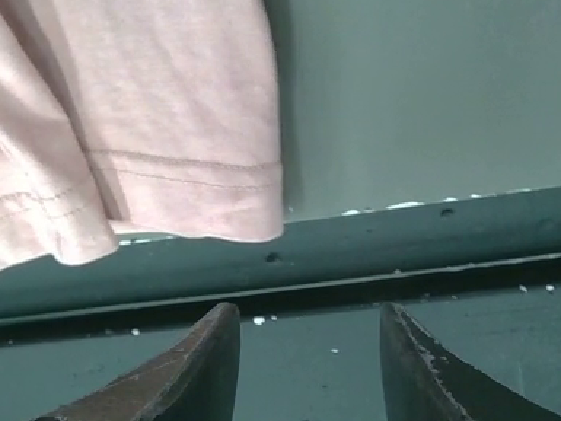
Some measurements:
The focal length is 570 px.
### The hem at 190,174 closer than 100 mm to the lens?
no

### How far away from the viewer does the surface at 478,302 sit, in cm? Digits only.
21.2

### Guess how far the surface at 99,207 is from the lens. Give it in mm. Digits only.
200

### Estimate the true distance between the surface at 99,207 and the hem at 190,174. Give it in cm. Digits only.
3.7

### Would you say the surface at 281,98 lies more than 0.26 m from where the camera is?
no

